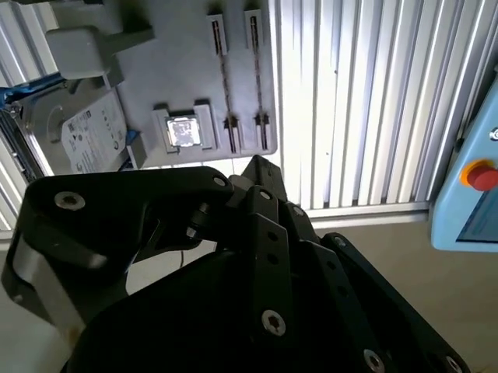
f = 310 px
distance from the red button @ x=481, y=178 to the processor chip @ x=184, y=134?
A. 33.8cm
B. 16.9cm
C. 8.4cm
A.
